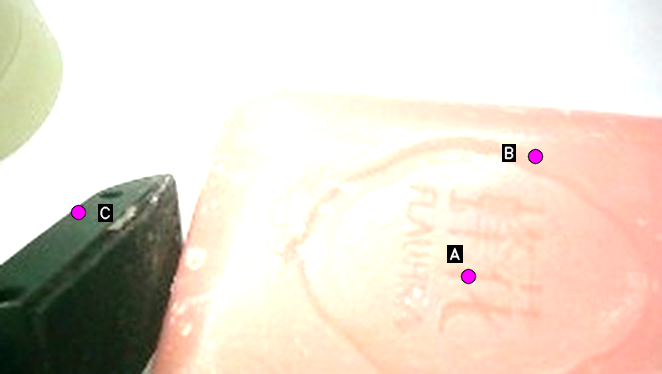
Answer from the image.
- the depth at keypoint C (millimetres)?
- Depth: 79mm.
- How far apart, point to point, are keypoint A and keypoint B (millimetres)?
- They're about 18mm apart.
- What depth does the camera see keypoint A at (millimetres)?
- I'd say 68mm.
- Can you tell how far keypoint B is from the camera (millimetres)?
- 72mm or so.
